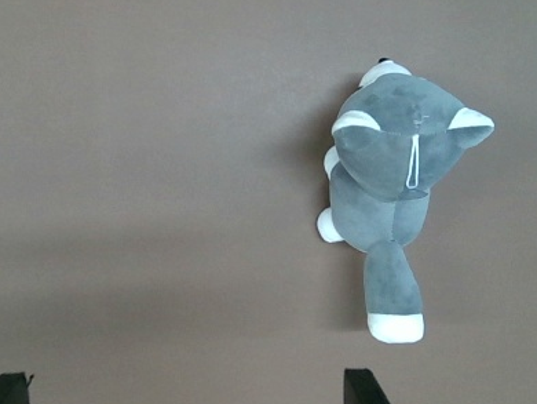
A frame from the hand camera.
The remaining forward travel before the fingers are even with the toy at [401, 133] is 30.1 cm.
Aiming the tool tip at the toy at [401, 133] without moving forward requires 16.7 cm right and 6.9 cm up.
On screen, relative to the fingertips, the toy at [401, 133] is higher.
